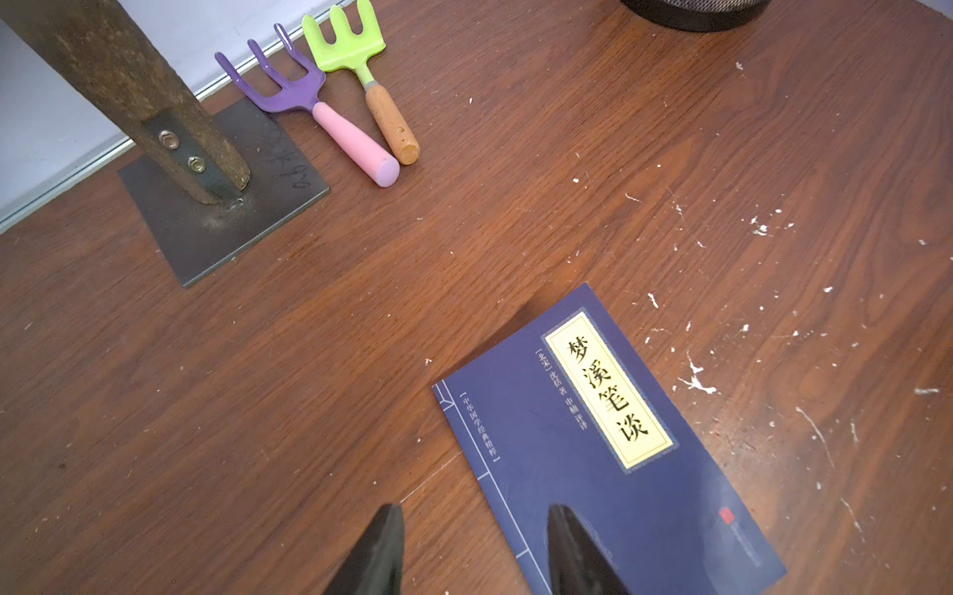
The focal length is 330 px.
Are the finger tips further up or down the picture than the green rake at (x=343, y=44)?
Down
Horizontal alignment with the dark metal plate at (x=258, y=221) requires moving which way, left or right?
Left
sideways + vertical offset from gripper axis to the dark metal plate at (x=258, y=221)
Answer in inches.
Left: 7.5 in, up: 0.9 in
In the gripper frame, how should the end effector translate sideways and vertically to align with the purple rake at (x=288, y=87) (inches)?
Left: 7.4 in, up: 4.9 in
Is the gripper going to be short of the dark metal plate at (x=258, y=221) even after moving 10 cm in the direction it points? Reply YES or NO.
YES
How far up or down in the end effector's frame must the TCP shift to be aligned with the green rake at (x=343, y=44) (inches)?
Up: 6.5 in
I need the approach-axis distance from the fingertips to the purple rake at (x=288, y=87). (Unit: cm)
Roughly 33.4 cm
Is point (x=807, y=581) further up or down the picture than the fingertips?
Down
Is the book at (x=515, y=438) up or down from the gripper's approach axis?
Down
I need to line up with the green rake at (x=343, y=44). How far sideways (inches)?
Left: 5.4 in
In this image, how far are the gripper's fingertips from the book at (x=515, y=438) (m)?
Roughly 0.142 m
